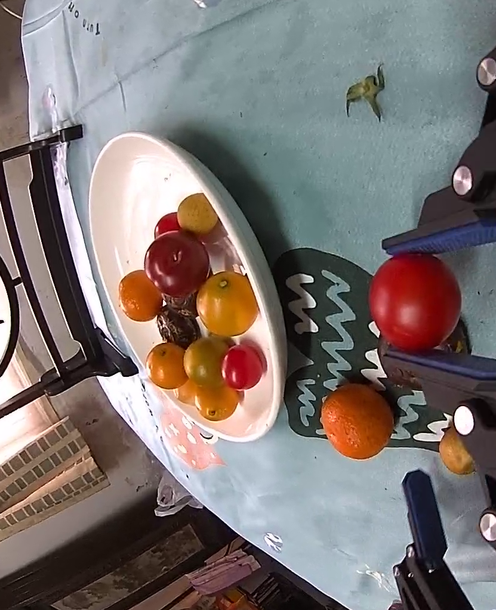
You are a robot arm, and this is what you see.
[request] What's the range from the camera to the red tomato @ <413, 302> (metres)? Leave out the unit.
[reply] 0.099
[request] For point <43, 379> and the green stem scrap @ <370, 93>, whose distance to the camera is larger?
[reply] point <43, 379>
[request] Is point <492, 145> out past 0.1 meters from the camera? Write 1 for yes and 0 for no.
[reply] 0
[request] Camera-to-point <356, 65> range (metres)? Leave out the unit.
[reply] 0.124
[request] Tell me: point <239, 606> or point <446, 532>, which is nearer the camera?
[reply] point <446, 532>
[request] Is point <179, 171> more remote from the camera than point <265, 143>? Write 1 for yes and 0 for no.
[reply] 1
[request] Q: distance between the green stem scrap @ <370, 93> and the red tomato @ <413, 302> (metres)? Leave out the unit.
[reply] 0.091
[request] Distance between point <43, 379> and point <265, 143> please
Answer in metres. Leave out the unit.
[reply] 0.524
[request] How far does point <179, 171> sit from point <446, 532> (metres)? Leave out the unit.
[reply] 0.322
